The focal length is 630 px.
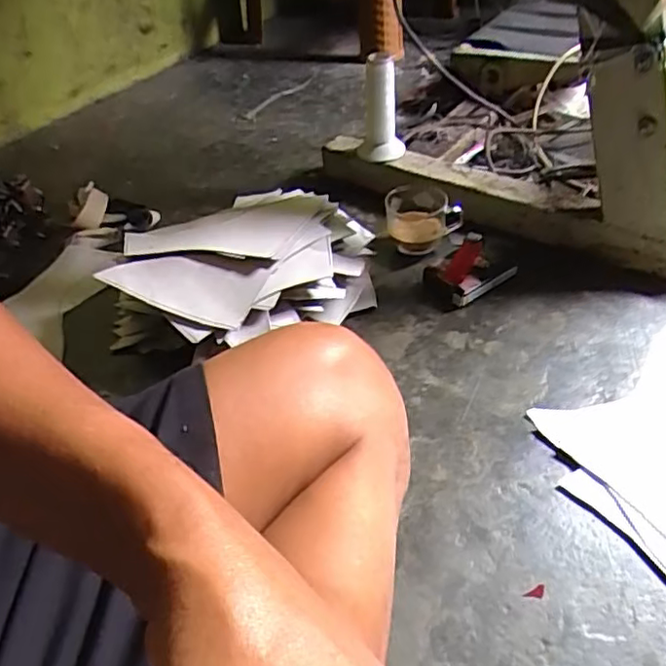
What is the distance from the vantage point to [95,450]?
0.23 meters

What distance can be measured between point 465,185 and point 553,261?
0.16m

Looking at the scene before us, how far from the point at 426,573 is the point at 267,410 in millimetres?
201

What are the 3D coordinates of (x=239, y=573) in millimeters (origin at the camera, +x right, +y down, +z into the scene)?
(-29, 74, 193)

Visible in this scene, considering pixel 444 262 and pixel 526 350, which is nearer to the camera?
pixel 526 350

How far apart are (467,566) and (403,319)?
28.4cm

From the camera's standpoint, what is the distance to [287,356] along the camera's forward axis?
16.32 inches

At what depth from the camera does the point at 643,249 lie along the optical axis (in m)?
0.70

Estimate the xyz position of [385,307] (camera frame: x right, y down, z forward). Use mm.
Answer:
(59, -29, 717)

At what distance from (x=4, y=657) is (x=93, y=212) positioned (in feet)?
2.19

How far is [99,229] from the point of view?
0.82m

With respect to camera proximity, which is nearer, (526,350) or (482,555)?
(482,555)

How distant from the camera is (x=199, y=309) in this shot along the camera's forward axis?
599 mm

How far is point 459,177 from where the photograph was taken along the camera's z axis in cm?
82.2

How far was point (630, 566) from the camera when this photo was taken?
0.48m

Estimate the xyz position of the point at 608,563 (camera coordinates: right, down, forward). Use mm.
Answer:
(208, 175, 479)

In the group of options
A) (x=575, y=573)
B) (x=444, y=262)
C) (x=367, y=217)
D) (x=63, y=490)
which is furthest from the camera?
(x=367, y=217)

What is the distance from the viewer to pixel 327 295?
63.3 cm

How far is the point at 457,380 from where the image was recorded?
622 millimetres

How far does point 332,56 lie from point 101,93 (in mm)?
495

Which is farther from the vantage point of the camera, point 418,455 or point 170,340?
point 170,340

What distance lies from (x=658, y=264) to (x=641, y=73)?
0.21 m

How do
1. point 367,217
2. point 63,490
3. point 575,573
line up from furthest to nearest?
point 367,217
point 575,573
point 63,490
